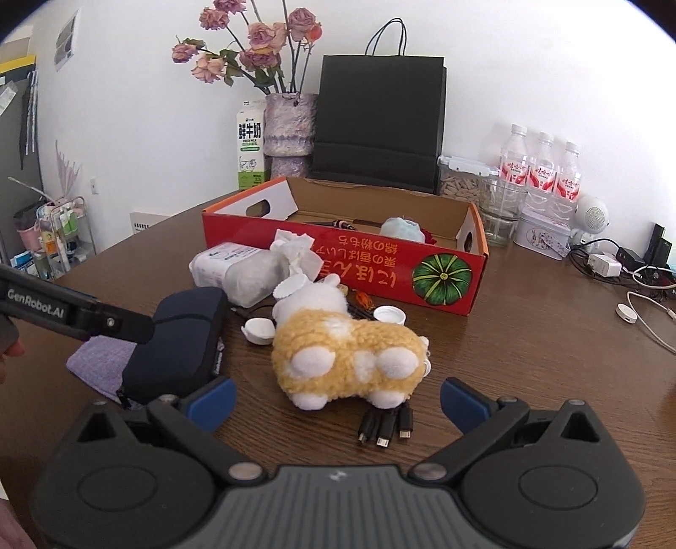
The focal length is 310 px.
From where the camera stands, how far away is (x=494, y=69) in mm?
458

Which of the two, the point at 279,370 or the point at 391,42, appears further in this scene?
the point at 391,42

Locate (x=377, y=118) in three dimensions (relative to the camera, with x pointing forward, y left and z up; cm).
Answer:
(52.6, -7.4, 36.1)

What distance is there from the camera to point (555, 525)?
3.3 cm

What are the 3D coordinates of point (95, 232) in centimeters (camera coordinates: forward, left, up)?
(136.8, 140.6, 42.4)

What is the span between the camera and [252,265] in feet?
0.986

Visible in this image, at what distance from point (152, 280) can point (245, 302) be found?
0.522 feet

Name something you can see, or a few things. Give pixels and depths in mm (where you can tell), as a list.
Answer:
- plush sheep [345, 350]: 190 mm
- dark wood-grain table [527, 350]: 270 mm
- wire shelf rack [64, 240]

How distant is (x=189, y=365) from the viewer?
187 mm

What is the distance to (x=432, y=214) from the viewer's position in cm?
48.5

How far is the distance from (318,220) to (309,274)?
248 mm

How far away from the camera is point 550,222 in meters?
0.468

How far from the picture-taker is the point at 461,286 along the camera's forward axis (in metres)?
0.299

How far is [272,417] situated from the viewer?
0.668ft

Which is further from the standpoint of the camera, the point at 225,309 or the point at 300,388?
the point at 225,309

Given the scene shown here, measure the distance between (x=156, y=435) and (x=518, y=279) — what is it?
1.487ft

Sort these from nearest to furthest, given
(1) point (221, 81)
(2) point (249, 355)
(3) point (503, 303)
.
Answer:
(2) point (249, 355), (3) point (503, 303), (1) point (221, 81)

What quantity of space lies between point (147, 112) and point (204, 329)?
1.149m
